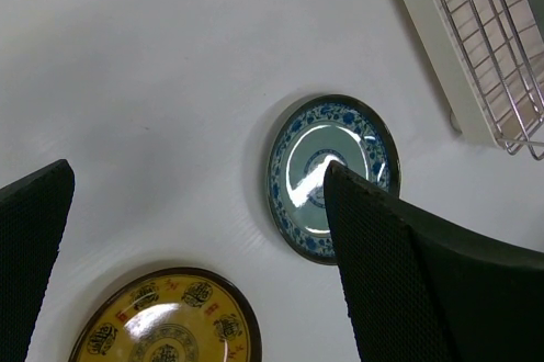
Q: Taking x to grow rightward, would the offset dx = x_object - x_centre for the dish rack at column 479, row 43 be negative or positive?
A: positive
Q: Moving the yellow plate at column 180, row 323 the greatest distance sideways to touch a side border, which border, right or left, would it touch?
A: right
